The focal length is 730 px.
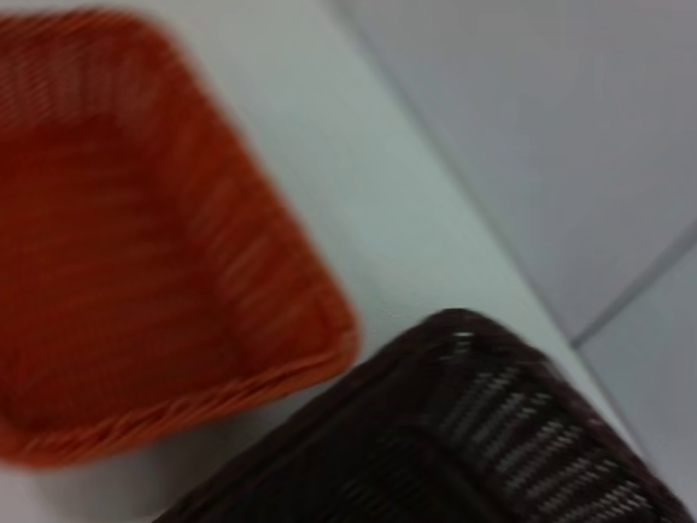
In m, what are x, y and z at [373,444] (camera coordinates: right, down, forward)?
(0.015, 0.109, 0.436)

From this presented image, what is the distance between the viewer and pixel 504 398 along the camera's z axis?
1.316 ft

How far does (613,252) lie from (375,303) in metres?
0.181

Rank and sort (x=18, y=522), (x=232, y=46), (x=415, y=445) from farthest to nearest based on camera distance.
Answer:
(x=232, y=46)
(x=415, y=445)
(x=18, y=522)

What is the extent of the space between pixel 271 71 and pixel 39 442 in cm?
43.0

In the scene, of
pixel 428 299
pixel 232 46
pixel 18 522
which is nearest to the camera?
pixel 18 522

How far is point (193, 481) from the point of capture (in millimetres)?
412

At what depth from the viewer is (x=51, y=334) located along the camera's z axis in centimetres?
42.8

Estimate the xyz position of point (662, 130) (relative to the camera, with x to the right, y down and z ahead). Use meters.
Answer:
(0.210, -0.088, 0.488)

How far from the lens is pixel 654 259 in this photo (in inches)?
20.23

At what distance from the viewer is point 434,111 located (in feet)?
2.197

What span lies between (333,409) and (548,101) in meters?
0.343

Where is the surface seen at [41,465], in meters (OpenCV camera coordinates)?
(-0.126, 0.084, 0.307)

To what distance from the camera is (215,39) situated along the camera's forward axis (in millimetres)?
656

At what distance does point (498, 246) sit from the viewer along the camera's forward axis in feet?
2.011

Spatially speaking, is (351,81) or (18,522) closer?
(18,522)

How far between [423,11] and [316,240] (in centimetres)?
24.9

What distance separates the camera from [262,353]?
451mm

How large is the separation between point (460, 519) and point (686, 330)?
0.213 m

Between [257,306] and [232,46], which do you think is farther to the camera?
[232,46]

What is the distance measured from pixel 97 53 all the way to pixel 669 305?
0.431m

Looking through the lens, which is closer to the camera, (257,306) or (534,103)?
(257,306)

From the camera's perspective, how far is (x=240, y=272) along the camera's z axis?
465mm
